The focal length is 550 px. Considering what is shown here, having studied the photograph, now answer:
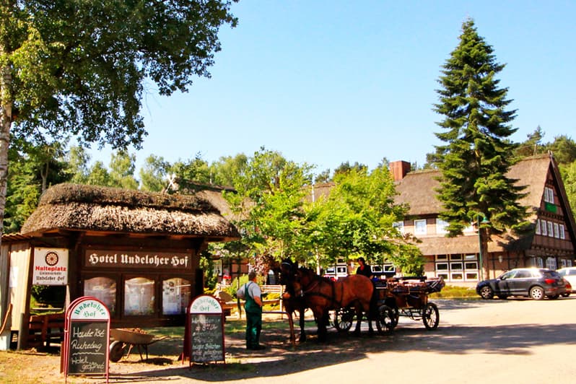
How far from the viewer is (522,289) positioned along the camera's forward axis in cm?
2884

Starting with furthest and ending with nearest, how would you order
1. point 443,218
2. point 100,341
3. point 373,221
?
1. point 443,218
2. point 373,221
3. point 100,341

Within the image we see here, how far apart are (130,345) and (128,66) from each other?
6.66m

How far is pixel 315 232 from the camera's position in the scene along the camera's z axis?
2148cm

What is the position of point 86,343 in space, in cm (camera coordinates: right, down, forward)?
(-353, 266, 960)

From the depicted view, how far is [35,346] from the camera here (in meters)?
12.6

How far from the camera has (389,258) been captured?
2653cm

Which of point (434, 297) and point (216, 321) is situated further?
point (434, 297)

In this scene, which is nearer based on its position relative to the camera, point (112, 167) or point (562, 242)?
point (562, 242)

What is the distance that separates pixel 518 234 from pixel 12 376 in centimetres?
3783

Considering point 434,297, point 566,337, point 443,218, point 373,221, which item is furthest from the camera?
point 443,218

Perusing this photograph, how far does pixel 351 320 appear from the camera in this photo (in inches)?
627

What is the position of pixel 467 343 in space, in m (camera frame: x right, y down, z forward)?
(4.20, 3.56, 12.86)

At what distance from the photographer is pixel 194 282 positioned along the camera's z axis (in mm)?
12352

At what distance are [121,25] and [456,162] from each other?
32.5 m

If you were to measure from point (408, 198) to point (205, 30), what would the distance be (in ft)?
123

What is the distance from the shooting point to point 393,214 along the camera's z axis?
31062mm

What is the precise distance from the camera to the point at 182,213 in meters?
12.2

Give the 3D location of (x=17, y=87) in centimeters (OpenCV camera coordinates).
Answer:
(-608, -235, 1236)

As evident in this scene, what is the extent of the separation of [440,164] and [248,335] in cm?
3173

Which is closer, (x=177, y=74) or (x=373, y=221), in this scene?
(x=177, y=74)

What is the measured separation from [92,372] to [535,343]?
959 centimetres

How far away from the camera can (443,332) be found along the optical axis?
50.3 feet
